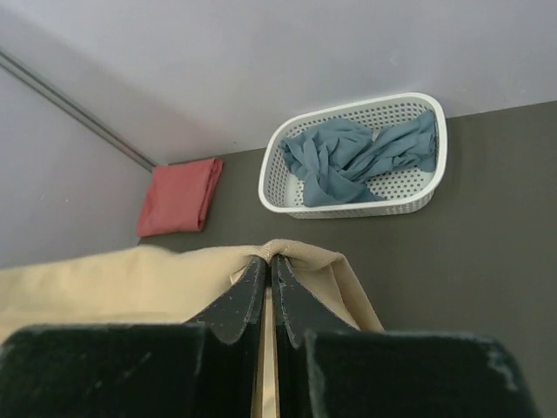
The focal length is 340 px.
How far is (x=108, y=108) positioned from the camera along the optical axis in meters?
0.872

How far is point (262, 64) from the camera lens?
652 mm

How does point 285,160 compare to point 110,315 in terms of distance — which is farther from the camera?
point 285,160

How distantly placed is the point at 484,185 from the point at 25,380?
671mm

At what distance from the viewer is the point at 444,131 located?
569 mm

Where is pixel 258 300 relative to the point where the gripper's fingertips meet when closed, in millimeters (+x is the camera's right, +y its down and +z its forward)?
(-2, 4, -56)

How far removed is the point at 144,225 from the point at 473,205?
2.605ft

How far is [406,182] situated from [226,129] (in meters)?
0.457

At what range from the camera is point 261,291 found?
0.101 metres

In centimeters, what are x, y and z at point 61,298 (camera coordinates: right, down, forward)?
(-16.4, 6.5, 25.5)

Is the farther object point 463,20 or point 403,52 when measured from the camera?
point 403,52

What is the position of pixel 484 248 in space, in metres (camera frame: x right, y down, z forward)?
(0.328, 0.058, 0.538)

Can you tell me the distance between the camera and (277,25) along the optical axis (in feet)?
1.868

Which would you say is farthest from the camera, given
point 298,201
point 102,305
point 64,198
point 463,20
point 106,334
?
point 64,198

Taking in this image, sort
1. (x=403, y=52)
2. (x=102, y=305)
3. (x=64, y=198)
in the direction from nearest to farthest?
(x=102, y=305)
(x=403, y=52)
(x=64, y=198)

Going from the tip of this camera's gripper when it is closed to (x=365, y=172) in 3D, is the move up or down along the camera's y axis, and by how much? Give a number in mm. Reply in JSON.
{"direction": "up", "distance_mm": 93}

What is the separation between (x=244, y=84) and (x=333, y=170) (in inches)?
10.65

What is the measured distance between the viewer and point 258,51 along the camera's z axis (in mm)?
626

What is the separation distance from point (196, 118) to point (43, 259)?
19.88 inches

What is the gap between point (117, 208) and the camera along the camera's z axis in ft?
3.257

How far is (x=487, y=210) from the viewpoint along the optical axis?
1.839 feet

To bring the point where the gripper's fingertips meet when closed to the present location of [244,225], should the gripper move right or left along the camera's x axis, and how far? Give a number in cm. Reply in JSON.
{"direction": "left", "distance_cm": 7.5}

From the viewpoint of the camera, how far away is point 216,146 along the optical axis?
940 millimetres

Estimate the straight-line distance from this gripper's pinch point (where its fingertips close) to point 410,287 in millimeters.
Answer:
483

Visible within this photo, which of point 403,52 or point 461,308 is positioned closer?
point 461,308

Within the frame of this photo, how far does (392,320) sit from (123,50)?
2.368ft

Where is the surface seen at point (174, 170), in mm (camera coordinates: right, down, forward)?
(-299, -120, 982)
